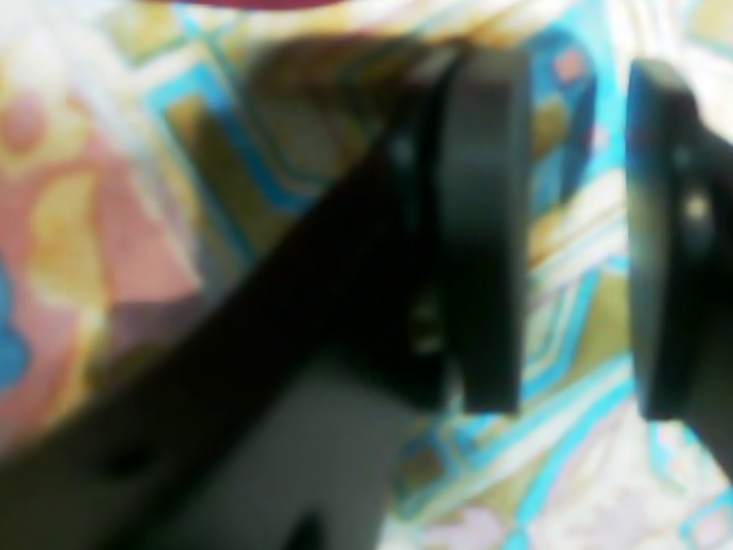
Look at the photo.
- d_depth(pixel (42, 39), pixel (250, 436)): 0.03 metres
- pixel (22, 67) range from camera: 0.10 metres
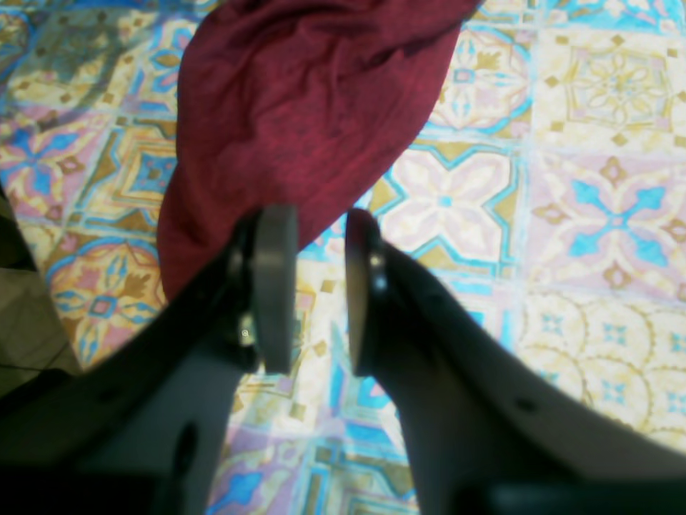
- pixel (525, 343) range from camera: 0.21 metres
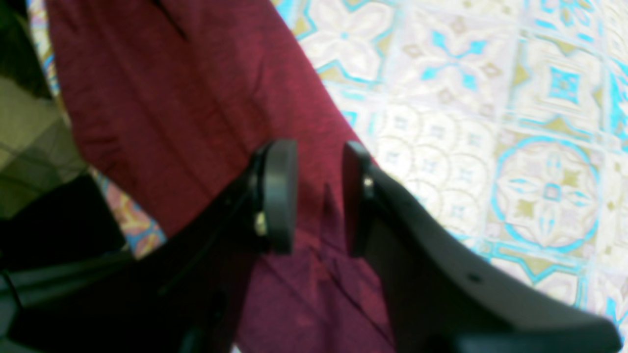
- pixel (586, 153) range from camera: 0.21 metres
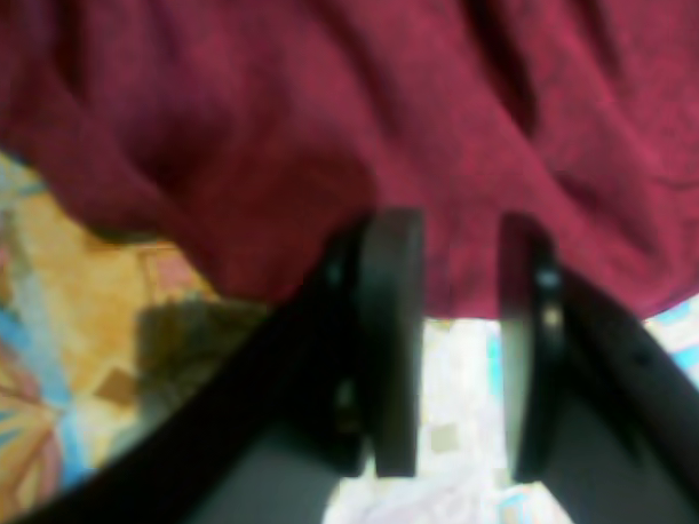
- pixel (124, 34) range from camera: 0.13 metres
